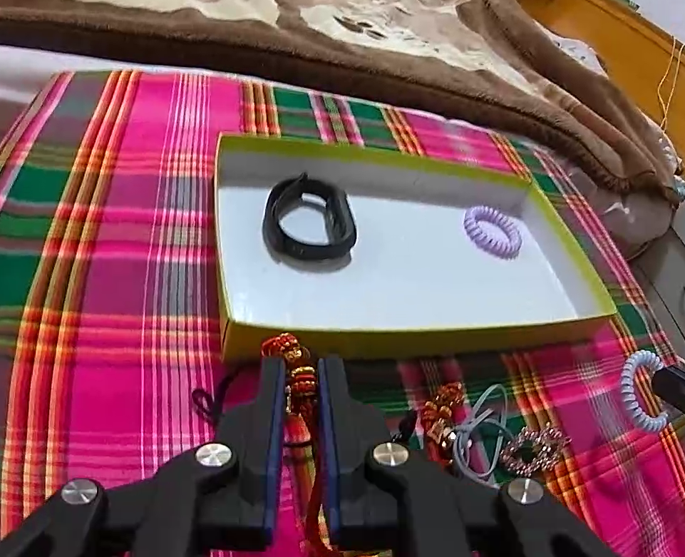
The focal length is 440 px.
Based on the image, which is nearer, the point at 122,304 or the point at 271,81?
the point at 122,304

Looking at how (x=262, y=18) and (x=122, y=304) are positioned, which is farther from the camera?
(x=262, y=18)

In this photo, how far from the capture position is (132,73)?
13.39 inches

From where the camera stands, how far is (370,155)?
0.31 metres

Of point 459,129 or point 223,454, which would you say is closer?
point 223,454

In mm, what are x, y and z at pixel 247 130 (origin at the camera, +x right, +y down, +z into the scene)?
(-76, -119, 335)

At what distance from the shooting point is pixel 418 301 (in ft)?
0.89

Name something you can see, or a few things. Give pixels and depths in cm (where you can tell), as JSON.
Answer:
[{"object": "plaid worktop", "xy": [78, 336], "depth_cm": 18.1}, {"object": "red beaded charm", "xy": [296, 371]}]

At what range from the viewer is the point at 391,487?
0.226 ft

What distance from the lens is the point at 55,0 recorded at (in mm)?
483

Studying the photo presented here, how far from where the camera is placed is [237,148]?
0.28m

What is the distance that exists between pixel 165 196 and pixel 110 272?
0.07 meters

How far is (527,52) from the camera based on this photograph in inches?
45.96

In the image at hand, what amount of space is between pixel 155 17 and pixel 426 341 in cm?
64.2

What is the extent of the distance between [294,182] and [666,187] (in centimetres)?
92.6

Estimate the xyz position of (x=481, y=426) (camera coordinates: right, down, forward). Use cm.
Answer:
(7.9, 8.3, 22.8)

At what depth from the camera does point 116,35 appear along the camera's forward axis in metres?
0.42

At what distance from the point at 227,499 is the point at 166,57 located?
52.4 cm
